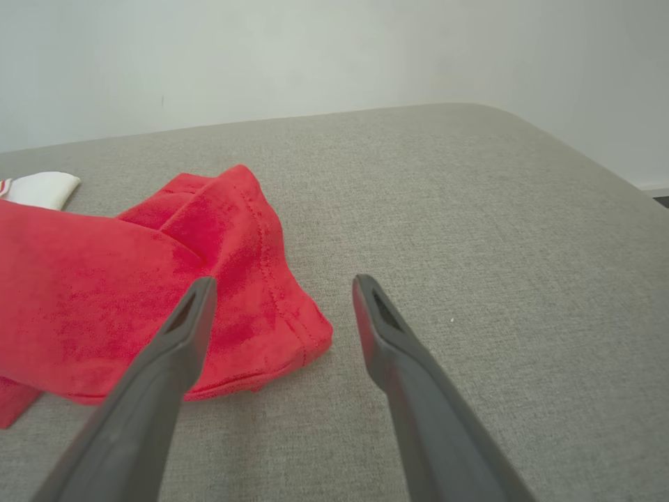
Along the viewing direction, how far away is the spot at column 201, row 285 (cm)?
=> About 10.3 centimeters.
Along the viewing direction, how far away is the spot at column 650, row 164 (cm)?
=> About 75.1 centimeters.
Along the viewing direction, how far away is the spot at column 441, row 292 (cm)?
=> About 19.5 centimeters.
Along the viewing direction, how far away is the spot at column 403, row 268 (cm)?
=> About 20.8 centimeters.
